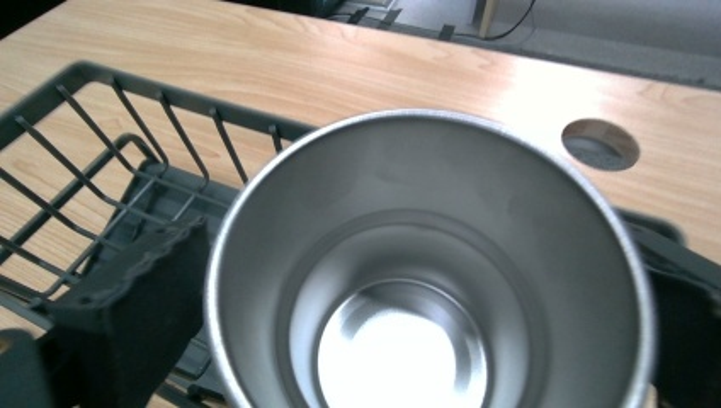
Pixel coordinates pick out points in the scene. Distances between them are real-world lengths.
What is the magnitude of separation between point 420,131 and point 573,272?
0.040 meters

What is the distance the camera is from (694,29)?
1413mm

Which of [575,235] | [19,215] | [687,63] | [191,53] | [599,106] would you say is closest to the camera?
[575,235]

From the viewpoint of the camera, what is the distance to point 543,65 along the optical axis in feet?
1.004

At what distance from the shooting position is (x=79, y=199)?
0.812 ft

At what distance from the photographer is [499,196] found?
0.239 ft

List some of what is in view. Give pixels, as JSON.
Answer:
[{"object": "dark grey wire rack", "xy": [94, 160]}, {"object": "shiny silver steel cup", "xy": [425, 281]}]

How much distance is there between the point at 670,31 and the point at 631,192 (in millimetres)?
1701

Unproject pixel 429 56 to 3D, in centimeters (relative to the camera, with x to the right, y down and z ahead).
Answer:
(6.0, -12.7, 32.0)

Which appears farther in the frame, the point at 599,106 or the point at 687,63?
the point at 687,63

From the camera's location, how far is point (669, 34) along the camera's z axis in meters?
1.407

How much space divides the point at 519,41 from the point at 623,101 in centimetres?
135.0

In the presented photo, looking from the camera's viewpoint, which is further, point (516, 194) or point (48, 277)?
point (48, 277)

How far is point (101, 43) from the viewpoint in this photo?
361 millimetres

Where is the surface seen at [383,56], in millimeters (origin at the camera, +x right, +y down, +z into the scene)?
(21, -129, 324)

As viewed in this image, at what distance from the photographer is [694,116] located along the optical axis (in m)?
0.264

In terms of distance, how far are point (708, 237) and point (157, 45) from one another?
45.4cm

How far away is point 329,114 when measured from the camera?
28.5cm
